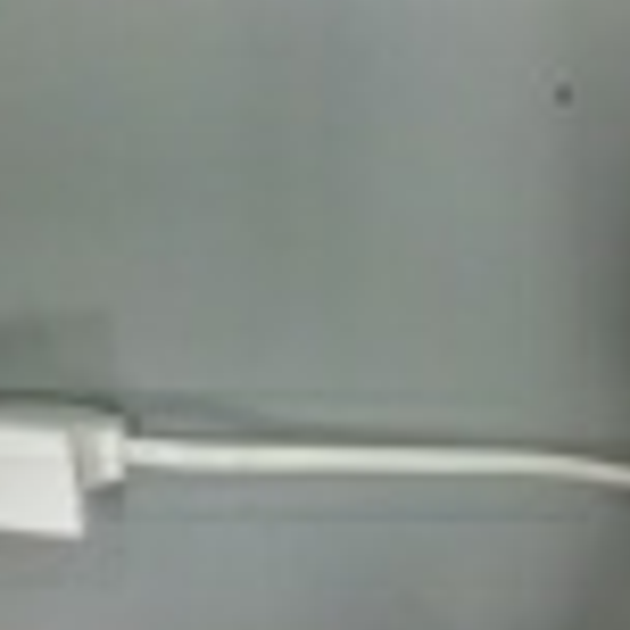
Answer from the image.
[request] What distance separates the point at (x=211, y=136) from the camera? Report lengths in m.
[reply] 0.318 m.
[request] Tell me how far it is between the point at (x=592, y=136) and the point at (x=53, y=62). Report lengths in m.
[reply] 0.134 m.
[request] camera to the point at (x=385, y=62) distance pls
Report lengths in m.
[reply] 0.312 m.
